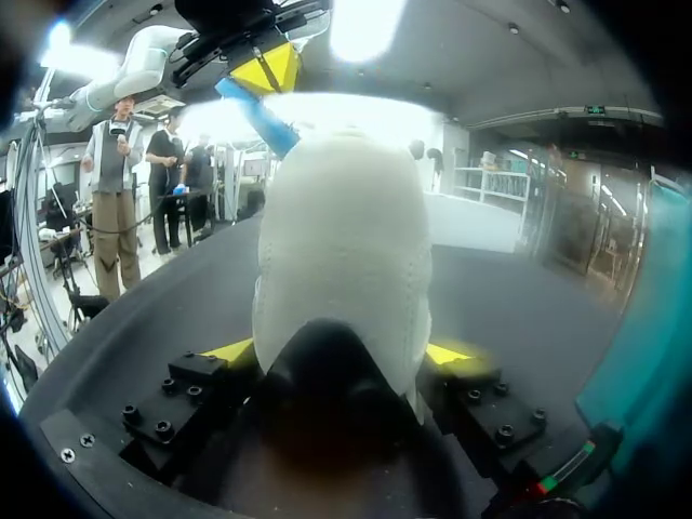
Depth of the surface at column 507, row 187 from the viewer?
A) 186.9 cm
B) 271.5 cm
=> B) 271.5 cm
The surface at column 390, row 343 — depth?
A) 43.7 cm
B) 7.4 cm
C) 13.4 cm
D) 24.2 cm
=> B) 7.4 cm
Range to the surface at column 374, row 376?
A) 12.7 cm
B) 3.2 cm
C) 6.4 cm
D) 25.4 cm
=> C) 6.4 cm
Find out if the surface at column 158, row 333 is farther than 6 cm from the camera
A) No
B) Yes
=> B) Yes
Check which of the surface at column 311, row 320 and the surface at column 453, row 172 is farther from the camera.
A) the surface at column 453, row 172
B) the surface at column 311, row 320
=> A) the surface at column 453, row 172
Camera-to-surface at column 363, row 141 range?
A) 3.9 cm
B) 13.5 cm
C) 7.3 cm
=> C) 7.3 cm
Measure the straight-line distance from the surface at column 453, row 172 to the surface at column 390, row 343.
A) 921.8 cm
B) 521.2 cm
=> B) 521.2 cm
